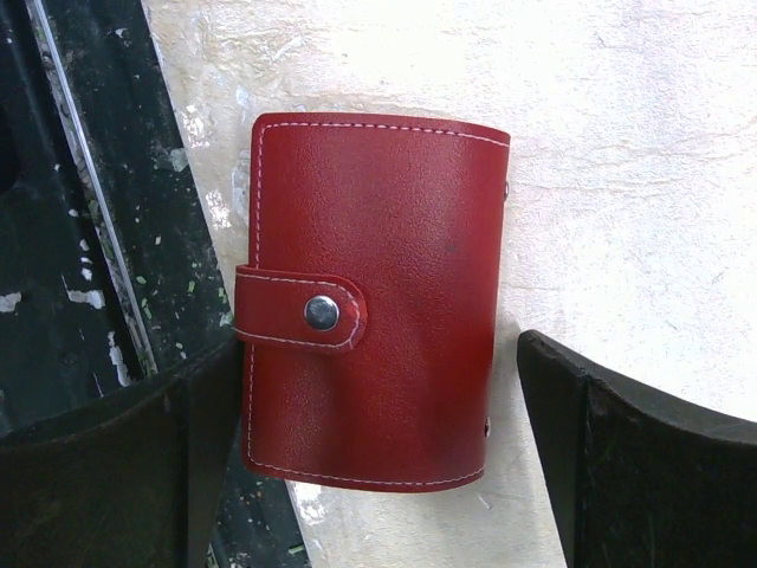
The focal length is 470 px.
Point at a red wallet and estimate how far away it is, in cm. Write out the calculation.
Location: (379, 213)
Edges: (352, 489), (380, 115)
Span in the image = √((380 − 352)² + (489 − 115)²) = 375 px
Actual span ≈ 9.8 cm
Distance from the camera = focal length × actual span ÷ span in the image = 470 × 9.8 ÷ 375 = 12.3 cm
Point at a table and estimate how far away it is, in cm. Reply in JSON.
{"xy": [615, 142], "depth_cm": 14.6}
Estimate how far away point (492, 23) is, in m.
0.14
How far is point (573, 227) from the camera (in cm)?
14.9
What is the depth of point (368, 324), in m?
0.12
